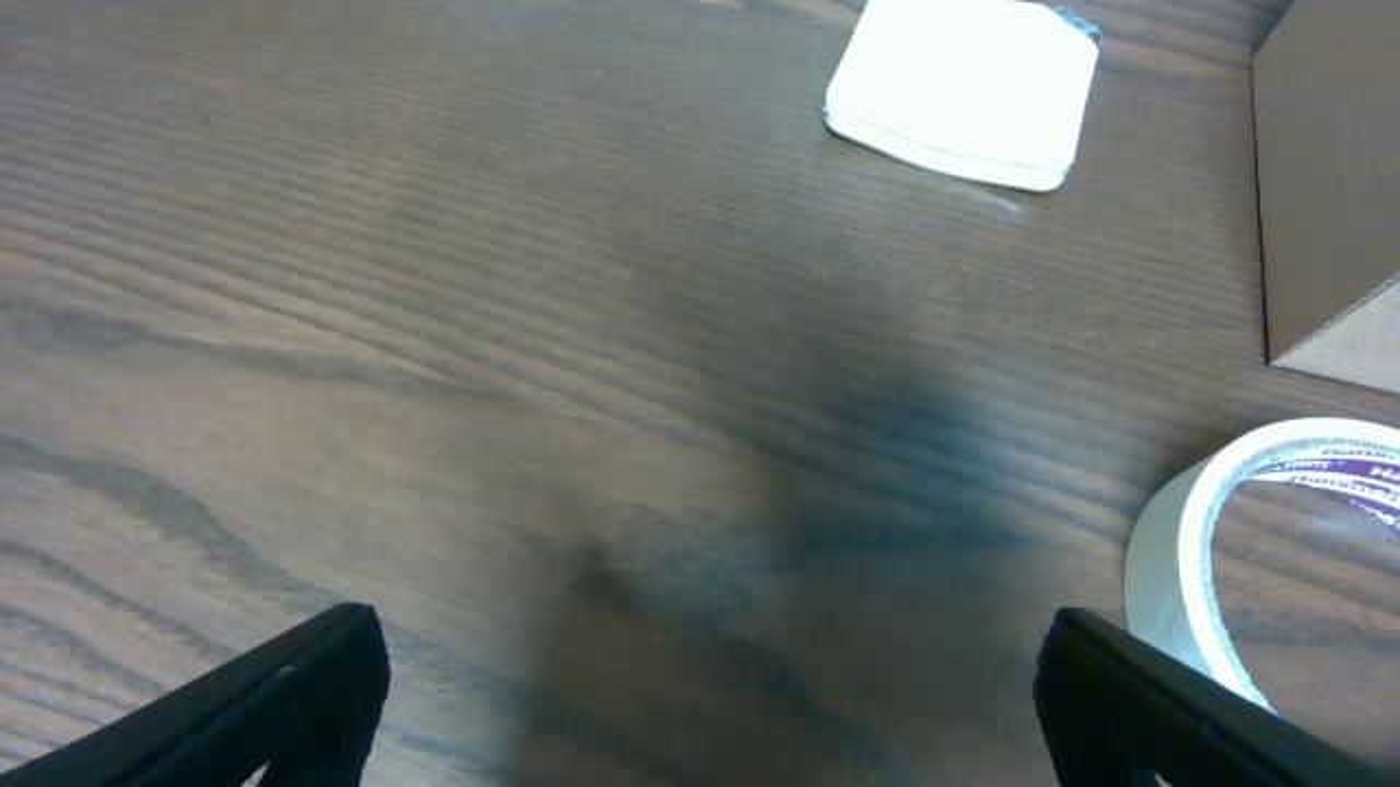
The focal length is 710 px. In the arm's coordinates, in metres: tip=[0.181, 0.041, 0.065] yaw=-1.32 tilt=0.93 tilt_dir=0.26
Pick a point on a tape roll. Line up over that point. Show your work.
Tape roll: at (1335, 455)
Spot straight below the gripper: (703, 694)
Offset right in the image ≈ 0.152 m
Offset up in the image ≈ 0.052 m
Image right, in the arm's axes = (cos(yaw), sin(yaw)) = (cos(-1.32), sin(-1.32)) = (0.248, -0.969)
Image up, in the arm's axes = (-sin(yaw), cos(yaw)) = (0.969, 0.248)
Move = offset right × image right + offset up × image up = 0.152 × (0.248, -0.969) + 0.052 × (0.969, 0.248) = (0.088, -0.134) m
Goal = tip + move = (0.181, 0.041) + (0.088, -0.134) = (0.269, -0.093) m
Length of the move = √(0.088² + (-0.134)²) = 0.160 m
Lined up before the move (within 0.02 m)? 0.160 ≥ 0.02, so no
